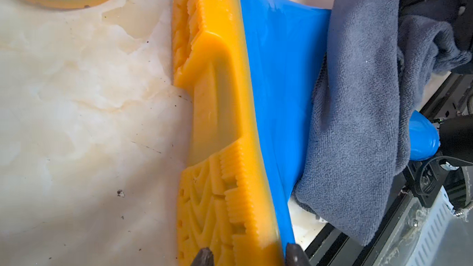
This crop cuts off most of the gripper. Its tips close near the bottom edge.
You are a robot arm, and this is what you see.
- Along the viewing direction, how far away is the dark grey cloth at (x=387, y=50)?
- 17 cm
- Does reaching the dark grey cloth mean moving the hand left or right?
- Right
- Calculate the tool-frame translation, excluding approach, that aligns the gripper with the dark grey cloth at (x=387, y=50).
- Right: 11 cm / up: 6 cm
